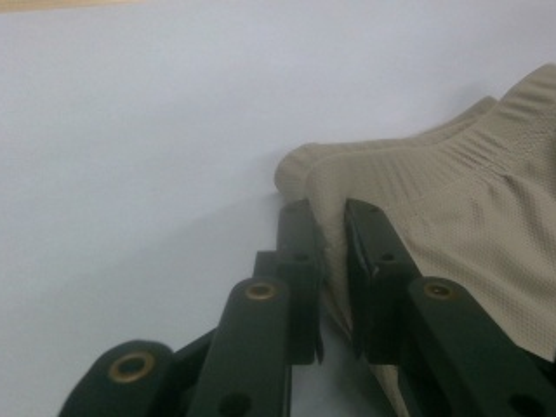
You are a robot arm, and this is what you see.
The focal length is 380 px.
Could you estimate how far the surface at 0,160 is from the camera in centimeters? Number only. 12.3
How far does the camera sit from the surface at 167,185 in centimeters? Number only. 12.8
Where along the depth axis is the surface at 46,134, counting from the camera in centimeters? Number only. 13.1
Let me know the depth of the surface at 169,216. (in centimeters) Number only. 12.1
